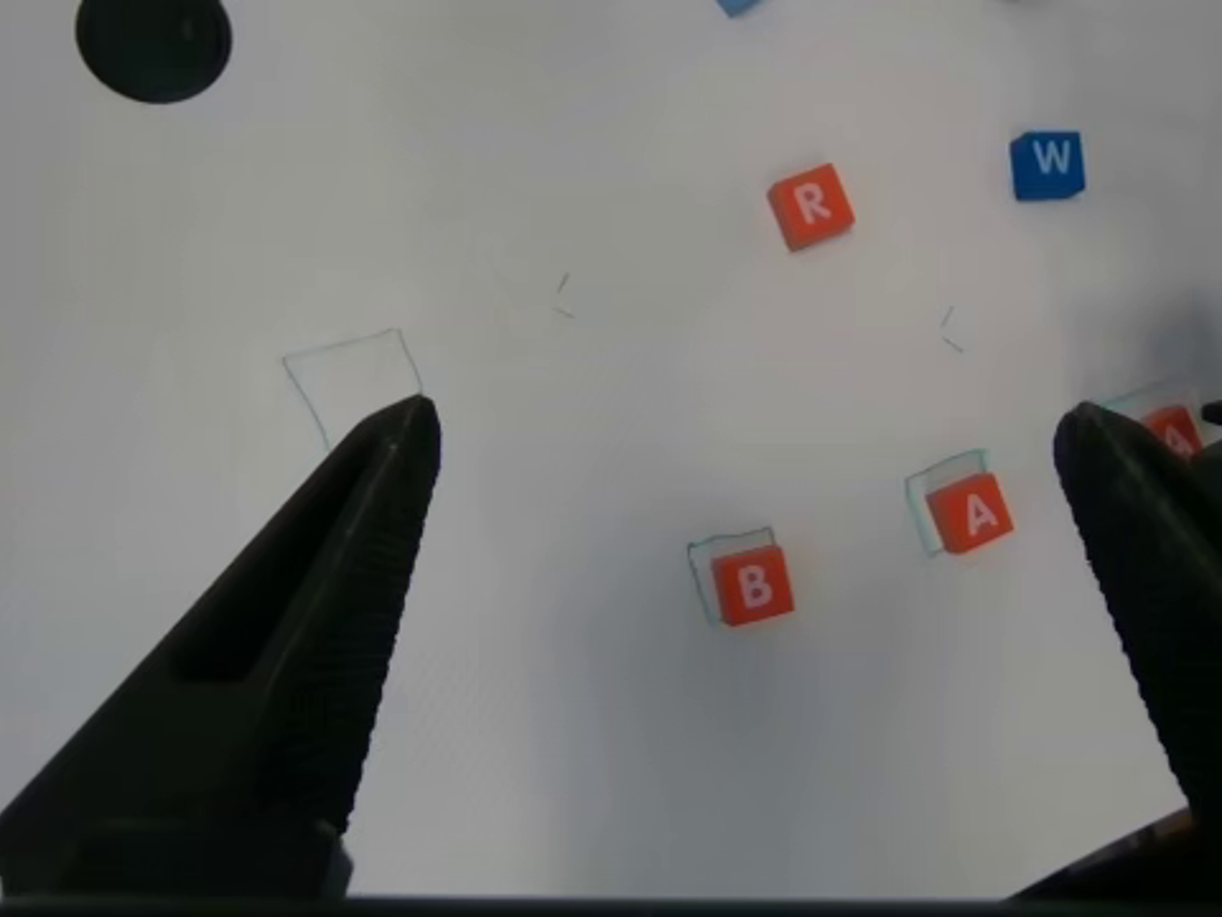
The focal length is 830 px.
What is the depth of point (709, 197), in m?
0.38
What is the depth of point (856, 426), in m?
0.39
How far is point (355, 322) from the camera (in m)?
0.35
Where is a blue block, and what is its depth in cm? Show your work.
Location: (1045, 154)
Edge pixels: (1011, 166), (1083, 166)
Apparent span = 1083 − 1011 = 72 px
Physical span ≈ 3.5 cm
Depth = focal length × physical span / apparent span = 830 × 3.5 / 72 = 40.3 cm
